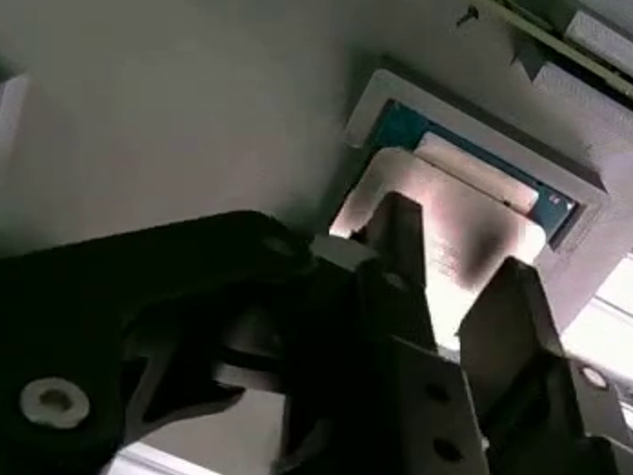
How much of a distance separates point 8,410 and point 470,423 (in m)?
0.05

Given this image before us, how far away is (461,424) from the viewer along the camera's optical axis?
87mm

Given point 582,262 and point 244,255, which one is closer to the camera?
point 244,255

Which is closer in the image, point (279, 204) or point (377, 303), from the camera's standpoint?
point (377, 303)

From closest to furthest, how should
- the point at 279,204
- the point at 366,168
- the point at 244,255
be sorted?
the point at 244,255 < the point at 366,168 < the point at 279,204

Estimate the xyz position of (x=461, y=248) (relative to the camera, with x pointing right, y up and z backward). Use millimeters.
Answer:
(32, -2, -159)

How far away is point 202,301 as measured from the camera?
0.10 meters

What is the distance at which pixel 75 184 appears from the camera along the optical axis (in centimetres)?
18.2

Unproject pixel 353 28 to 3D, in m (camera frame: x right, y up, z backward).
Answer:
(0.008, 0.044, -0.156)

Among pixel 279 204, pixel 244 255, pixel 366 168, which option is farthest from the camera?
pixel 279 204

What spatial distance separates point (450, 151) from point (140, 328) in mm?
82

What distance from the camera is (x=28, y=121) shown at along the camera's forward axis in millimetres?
177

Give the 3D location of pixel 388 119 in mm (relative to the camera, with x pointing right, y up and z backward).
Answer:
(15, 24, -152)

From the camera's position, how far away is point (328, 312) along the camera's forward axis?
109 mm

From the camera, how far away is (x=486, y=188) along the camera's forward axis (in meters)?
0.15

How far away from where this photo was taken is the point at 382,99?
150 millimetres

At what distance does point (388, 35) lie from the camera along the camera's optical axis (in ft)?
0.51

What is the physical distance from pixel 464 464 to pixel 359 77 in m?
0.10

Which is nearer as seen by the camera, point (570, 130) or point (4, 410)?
point (4, 410)

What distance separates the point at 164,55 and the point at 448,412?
110 mm

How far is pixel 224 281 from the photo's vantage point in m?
0.10

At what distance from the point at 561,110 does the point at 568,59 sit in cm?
2.4

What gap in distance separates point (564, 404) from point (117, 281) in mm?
71
